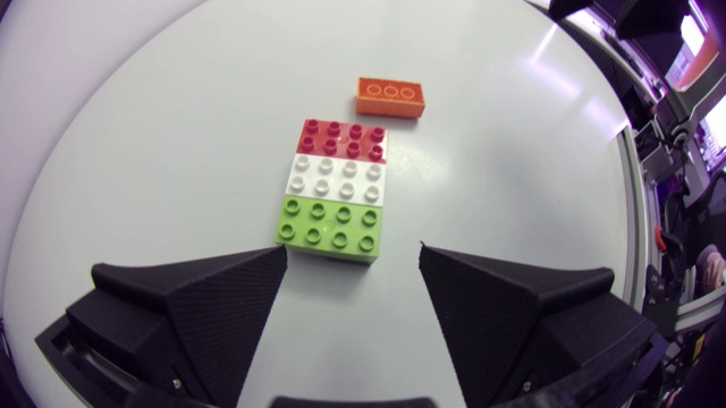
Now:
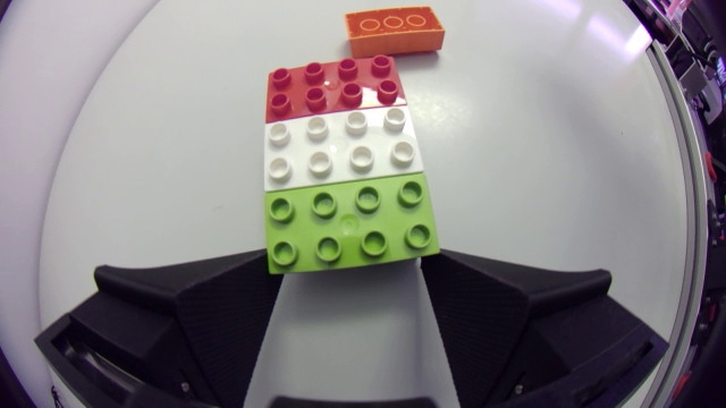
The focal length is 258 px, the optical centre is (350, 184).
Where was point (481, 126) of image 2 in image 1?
[434, 177]
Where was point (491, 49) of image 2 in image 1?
[460, 123]
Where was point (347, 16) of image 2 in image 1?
[360, 79]
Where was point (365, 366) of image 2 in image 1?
[319, 328]
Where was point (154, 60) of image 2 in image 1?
[196, 61]
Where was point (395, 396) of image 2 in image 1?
[337, 358]
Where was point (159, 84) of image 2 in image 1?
[199, 84]
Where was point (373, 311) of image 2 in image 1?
[333, 286]
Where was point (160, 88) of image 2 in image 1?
[199, 88]
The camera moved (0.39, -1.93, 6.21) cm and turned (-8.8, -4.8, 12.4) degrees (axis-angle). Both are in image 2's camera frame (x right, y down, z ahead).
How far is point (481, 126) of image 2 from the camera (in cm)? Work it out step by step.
Match in image 1: (434, 177)
Lens distortion: too large to triangulate
Depth by eye ≈ 13.9 cm
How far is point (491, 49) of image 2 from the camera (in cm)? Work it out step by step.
Match in image 1: (460, 123)
Lens distortion: too large to triangulate
Depth by eye ≈ 15.6 cm
